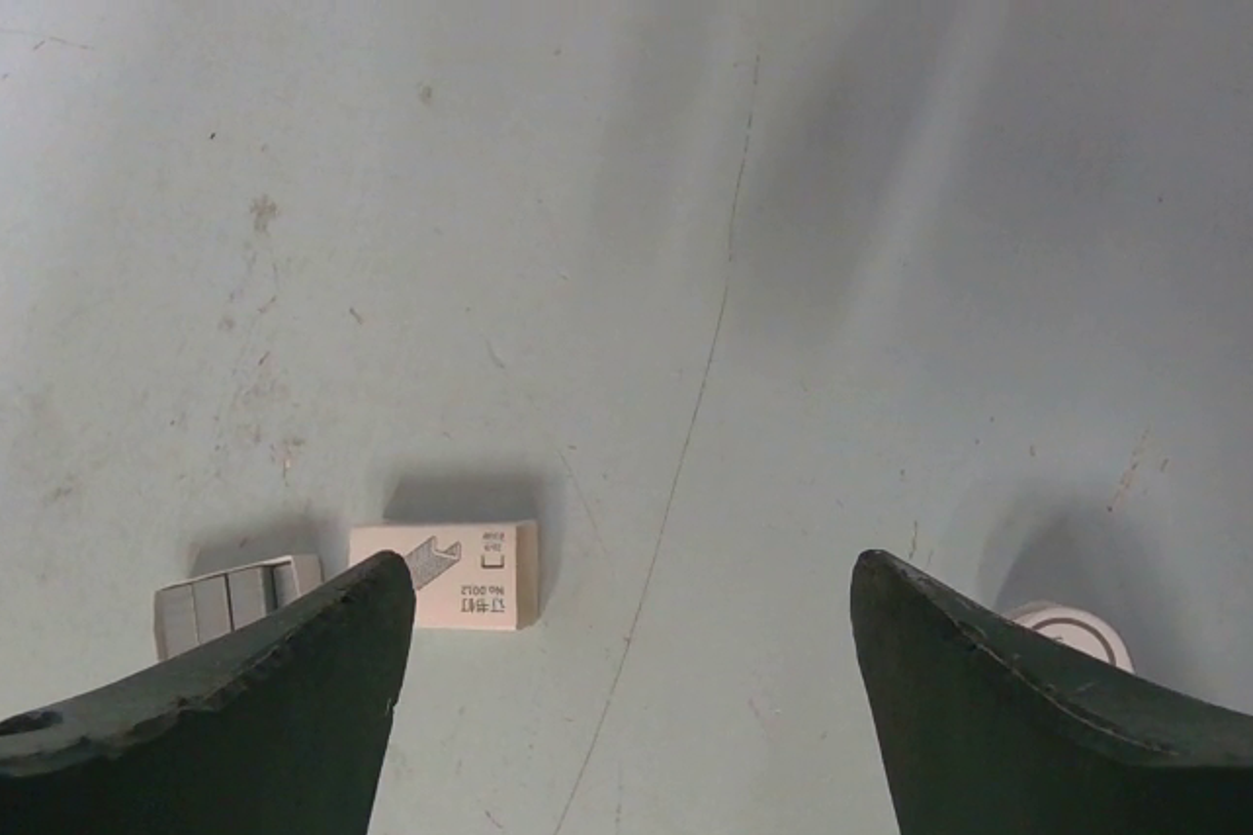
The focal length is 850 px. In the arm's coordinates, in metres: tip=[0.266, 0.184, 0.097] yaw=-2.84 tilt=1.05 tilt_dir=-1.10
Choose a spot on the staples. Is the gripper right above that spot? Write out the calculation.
Staples: at (229, 603)
Where the gripper would land: (722, 578)
Error right in the image: about -0.154 m
Error up in the image: about -0.007 m
Image right, in the arm's axes = (cos(yaw), sin(yaw)) = (cos(-2.84), sin(-2.84)) = (-0.955, -0.297)
Image up, in the arm's axes = (-sin(yaw), cos(yaw)) = (0.297, -0.955)
Move = error right * image right + error up * image up = -0.154 * (-0.955, -0.297) + (-0.007) * (0.297, -0.955) = (0.145, 0.052) m
New position = tip + move = (0.266, 0.184) + (0.145, 0.052) = (0.411, 0.236) m
Distance to move = sqrt(0.145^2 + 0.052^2) = 0.154 m
Lined up (within 0.02 m)? 0.154 >= 0.02, so no
